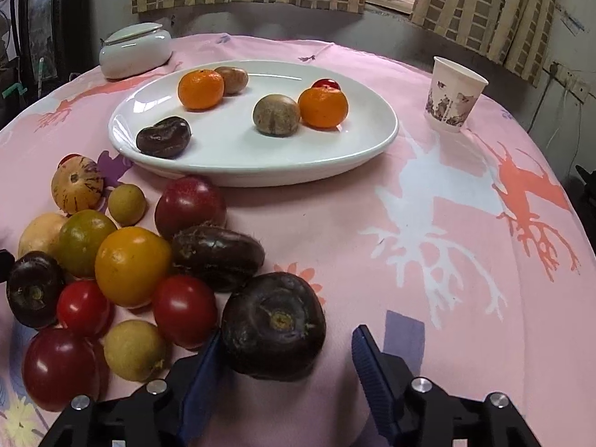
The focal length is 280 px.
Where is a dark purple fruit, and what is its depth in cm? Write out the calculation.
Position in the image: (272, 322)
Edge pixels: (221, 326), (325, 326)
Apparent span = 325 - 221 = 104 px
Physical span ≈ 4.3 cm
Depth = focal length · physical span / apparent span = 280 · 4.3 / 104 = 11.6 cm
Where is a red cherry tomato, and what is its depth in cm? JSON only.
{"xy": [184, 304], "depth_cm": 10.6}
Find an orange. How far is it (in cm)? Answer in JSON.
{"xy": [134, 258], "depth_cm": 10.7}
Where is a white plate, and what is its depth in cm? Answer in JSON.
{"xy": [227, 150], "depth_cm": 19.9}
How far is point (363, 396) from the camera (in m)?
0.112
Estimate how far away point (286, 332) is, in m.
0.108
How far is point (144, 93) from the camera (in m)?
0.220
